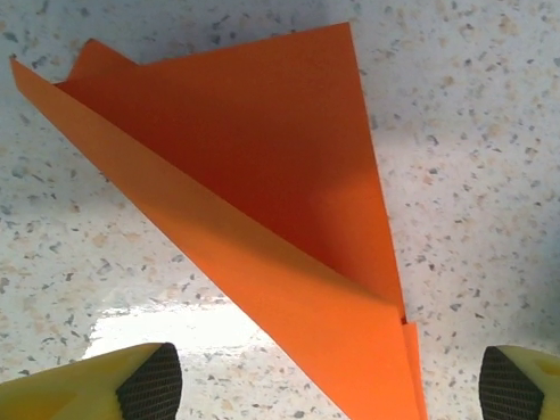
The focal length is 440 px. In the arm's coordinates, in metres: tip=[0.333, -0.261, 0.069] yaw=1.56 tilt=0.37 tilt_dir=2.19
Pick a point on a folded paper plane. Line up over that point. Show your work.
Folded paper plane: at (266, 181)
Going straight down, the gripper lands at: (279, 265)
Gap right in the image ~ -0.004 m
Gap up in the image ~ 0.029 m
Image right, in the arm's axes = (cos(yaw), sin(yaw)) = (cos(1.56), sin(1.56)) = (0.011, 1.000)
Image up, in the arm's axes = (-sin(yaw), cos(yaw)) = (-1.000, 0.011)
Move = gap right * image right + gap up * image up = -0.004 * (0.011, 1.000) + 0.029 * (-1.000, 0.011) = (-0.029, -0.004) m
New position = tip + move = (0.333, -0.261) + (-0.029, -0.004) = (0.304, -0.265) m
Length of the move = sqrt((-0.029)**2 + (-0.004)**2) = 0.029 m
Lined up to begin with (within 0.02 m)? 0.029 >= 0.02, so no
